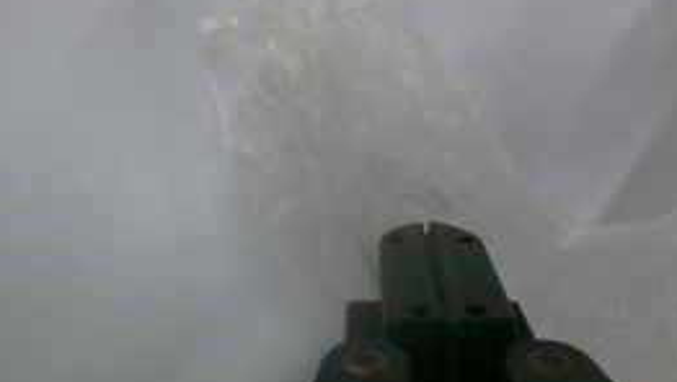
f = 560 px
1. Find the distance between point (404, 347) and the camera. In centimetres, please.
About 7.9 cm
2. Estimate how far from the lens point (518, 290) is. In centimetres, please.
About 12.0 cm
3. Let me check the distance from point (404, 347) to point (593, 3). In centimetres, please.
About 10.6 cm
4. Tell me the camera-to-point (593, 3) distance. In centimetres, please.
About 13.8 cm
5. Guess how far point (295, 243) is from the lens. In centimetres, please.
About 11.4 cm
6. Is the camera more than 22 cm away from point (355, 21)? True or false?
False
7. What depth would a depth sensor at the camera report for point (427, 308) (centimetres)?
About 8.1 cm
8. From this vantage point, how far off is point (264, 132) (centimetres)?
About 11.0 cm
